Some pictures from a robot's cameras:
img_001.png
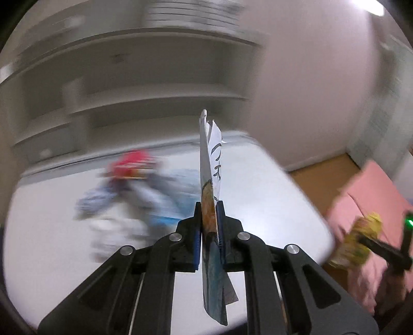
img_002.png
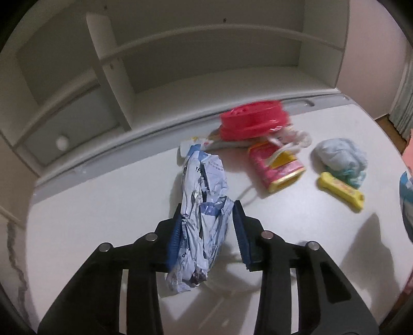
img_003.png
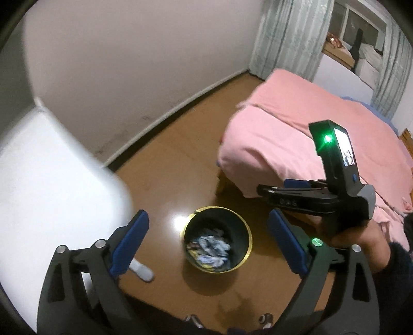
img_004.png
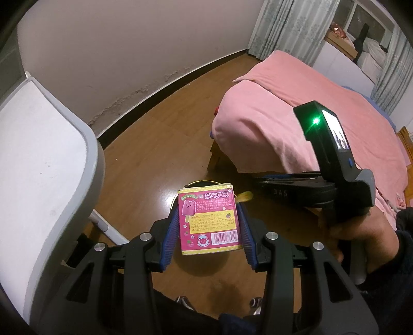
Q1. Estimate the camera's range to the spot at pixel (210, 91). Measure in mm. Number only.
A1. 1259

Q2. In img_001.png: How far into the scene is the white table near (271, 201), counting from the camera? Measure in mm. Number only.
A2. 316

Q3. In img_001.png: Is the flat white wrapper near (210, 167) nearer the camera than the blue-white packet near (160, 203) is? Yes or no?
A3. Yes.

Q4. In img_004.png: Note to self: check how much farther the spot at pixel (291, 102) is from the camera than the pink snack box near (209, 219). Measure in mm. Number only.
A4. 531

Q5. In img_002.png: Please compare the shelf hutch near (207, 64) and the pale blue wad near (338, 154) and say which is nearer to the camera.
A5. pale blue wad

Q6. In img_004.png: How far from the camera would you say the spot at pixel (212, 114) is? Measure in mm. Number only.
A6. 1098

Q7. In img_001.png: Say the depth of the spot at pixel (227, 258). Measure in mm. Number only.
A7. 65

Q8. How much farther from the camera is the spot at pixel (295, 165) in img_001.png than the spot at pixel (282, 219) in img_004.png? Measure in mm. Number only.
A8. 603

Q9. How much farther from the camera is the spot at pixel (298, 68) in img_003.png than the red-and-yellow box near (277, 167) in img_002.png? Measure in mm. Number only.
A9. 1710

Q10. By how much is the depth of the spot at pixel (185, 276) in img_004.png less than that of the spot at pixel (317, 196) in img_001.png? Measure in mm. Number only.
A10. 676

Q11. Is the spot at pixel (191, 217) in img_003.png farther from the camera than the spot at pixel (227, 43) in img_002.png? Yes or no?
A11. Yes.

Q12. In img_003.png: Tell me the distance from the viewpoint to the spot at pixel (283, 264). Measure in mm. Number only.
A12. 647

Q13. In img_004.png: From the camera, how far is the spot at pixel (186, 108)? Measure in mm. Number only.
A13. 1075

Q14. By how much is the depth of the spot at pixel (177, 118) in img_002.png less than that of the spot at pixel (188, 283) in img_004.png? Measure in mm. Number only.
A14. 323

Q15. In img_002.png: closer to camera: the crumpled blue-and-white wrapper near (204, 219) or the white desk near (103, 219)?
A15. crumpled blue-and-white wrapper

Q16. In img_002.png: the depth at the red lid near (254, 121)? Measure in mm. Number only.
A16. 134

